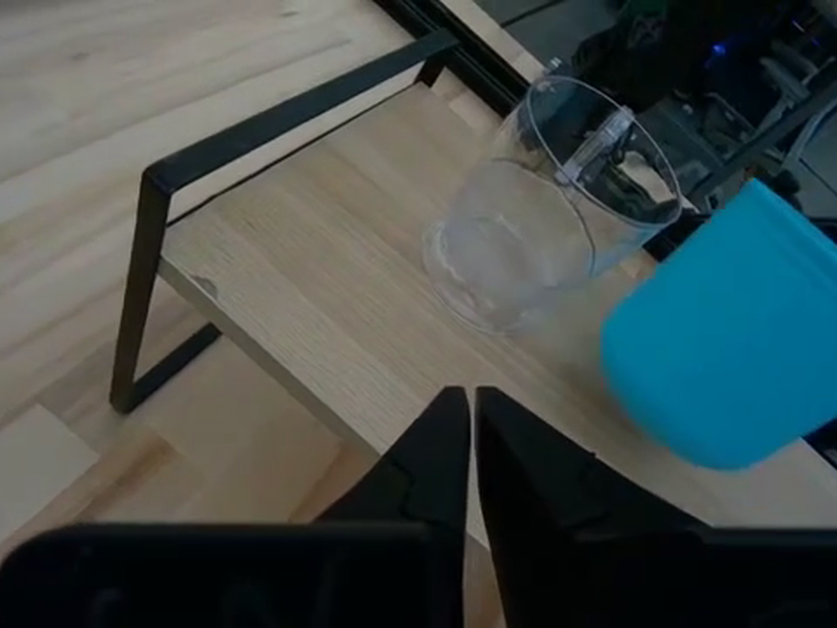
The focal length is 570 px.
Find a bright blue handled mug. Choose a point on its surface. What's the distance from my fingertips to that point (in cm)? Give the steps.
Where the fingertips would meet: pixel (474, 418), depth ≈ 11.0 cm
Bright blue handled mug: pixel (761, 337), depth ≈ 19.5 cm
Ahead = object depth − fingertip depth = 19.5 − 11.0 = 8.5 cm
Right of the fingertips ≈ 10.8 cm
Down from the fingertips ≈ -1.3 cm
Straight-line distance = √(ahead² + right² + down²) = √(8.5² + 10.8² + (-1.3)²) = 13.8 cm
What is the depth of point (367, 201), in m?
0.25
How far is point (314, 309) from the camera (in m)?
0.21
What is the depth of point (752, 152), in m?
2.13
